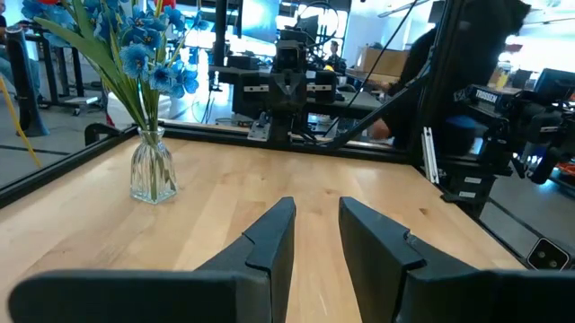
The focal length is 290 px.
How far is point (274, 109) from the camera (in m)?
0.726
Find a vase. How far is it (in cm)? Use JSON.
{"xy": [153, 185], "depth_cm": 45.8}
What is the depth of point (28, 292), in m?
0.035
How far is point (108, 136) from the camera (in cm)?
66.9
